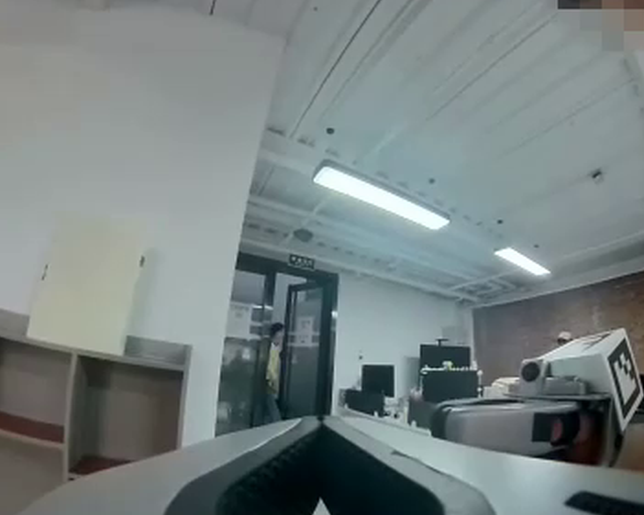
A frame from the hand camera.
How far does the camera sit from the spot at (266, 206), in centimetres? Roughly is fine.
265 cm

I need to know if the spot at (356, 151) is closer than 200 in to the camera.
Yes

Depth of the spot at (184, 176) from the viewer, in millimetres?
839 mm

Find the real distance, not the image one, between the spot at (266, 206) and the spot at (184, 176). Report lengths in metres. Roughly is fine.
1.83 m

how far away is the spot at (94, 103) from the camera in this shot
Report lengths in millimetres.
756 mm

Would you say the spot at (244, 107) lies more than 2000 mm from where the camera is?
No

